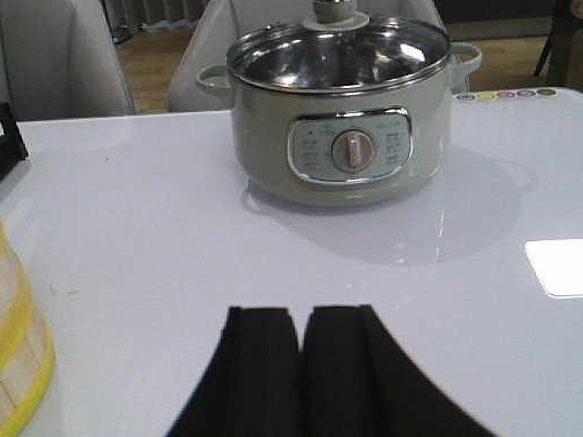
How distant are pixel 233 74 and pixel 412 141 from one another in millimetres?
189

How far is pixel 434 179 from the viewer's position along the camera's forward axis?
63.6 centimetres

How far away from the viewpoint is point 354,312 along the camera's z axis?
11.0cm

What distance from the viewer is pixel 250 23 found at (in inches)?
36.33

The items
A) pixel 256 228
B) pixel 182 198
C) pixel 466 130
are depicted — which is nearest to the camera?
pixel 256 228

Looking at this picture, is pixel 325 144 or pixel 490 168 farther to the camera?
pixel 490 168

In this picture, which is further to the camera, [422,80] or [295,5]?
[295,5]

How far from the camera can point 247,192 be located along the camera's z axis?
64.0cm

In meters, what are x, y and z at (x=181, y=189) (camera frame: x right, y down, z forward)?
(-0.129, -0.034, 0.658)

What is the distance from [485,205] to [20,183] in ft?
1.79

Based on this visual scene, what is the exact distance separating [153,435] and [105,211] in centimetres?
30.6

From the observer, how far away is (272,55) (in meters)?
0.61

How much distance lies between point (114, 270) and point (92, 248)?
49mm

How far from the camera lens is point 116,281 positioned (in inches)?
20.80

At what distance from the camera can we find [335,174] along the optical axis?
537 mm

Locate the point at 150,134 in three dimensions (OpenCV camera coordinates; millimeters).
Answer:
(-197, -117, 784)

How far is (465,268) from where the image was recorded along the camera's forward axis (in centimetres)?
50.6

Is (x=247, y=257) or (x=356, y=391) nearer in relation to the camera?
(x=356, y=391)

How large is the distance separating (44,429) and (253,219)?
10.85 inches

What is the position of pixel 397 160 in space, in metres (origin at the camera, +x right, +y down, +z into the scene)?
(0.101, -0.055, 0.538)

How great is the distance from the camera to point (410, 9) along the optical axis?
0.88m

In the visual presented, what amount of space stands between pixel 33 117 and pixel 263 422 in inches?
39.65

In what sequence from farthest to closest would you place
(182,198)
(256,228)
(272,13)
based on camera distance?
(272,13), (182,198), (256,228)
